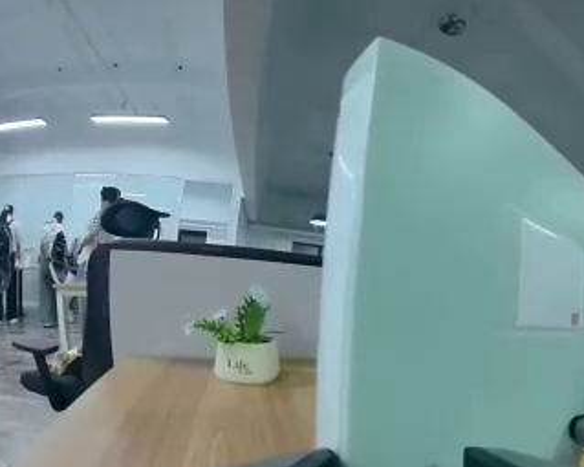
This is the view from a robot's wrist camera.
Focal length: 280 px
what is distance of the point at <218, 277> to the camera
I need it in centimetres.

Roughly 64.6 centimetres from the viewpoint.

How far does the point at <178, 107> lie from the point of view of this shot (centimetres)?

Around 444.7 centimetres.

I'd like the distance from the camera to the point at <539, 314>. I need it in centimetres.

Close to 8.4 centimetres.

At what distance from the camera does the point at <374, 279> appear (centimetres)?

Its depth is about 8.5 centimetres.

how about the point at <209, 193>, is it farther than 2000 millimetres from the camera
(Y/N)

Y

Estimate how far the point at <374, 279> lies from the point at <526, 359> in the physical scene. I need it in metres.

Around 0.079 metres, point to point.

